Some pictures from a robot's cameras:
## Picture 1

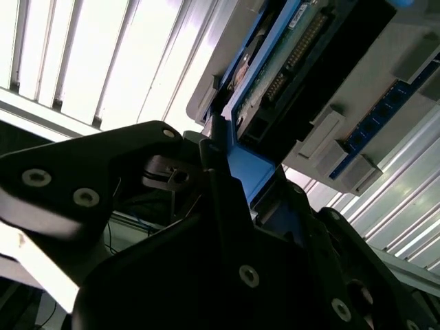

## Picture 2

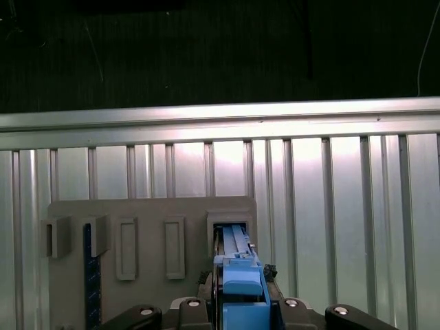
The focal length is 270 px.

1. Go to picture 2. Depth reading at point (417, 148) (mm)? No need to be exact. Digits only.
277
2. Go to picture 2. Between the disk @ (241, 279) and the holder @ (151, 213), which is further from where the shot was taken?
holder
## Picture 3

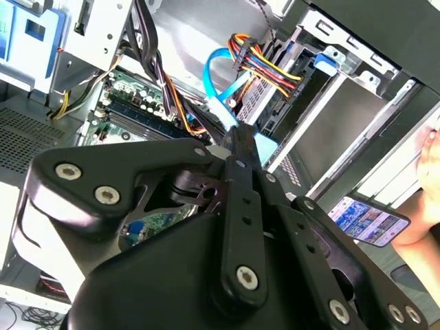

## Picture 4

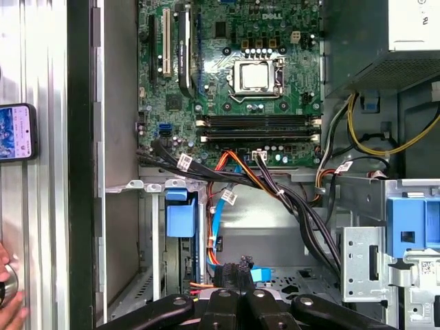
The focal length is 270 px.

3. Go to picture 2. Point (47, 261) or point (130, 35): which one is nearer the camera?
point (47, 261)
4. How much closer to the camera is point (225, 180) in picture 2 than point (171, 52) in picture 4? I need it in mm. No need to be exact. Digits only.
84
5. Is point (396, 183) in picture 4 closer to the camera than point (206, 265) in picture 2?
yes
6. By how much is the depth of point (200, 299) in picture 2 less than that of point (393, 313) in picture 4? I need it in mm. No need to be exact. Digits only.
109
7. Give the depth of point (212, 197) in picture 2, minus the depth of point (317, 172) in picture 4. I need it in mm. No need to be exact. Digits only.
-80
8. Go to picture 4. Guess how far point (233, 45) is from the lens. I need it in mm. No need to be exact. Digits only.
363
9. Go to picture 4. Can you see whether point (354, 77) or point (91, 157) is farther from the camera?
point (354, 77)
